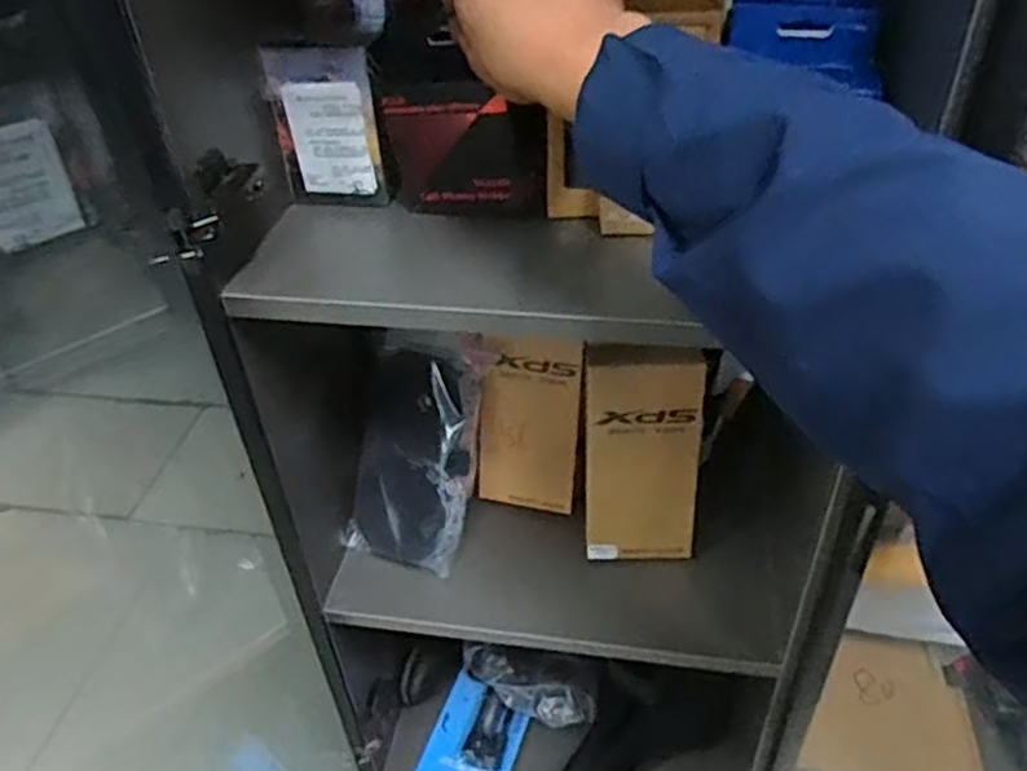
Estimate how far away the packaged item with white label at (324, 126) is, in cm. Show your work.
Edge pixels: (313, 47), (342, 203)
Actual size ≈ 10.6 cm
Size in pixels = √((342 - 313)² + (203 - 47)²) = 159 px
Focal length ≈ 830 px
Distance from the camera = focal length × actual size / size in pixels = 830 × 10.6 / 159 = 55.3 cm
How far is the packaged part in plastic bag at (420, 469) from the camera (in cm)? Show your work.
Edge pixels: (442, 336), (403, 565)
Actual size ≈ 20.2 cm
Size in pixels = √((442 - 403)² + (565 - 336)²) = 232 px
Distance from the camera = focal length × actual size / size in pixels = 830 × 20.2 / 232 = 72.3 cm
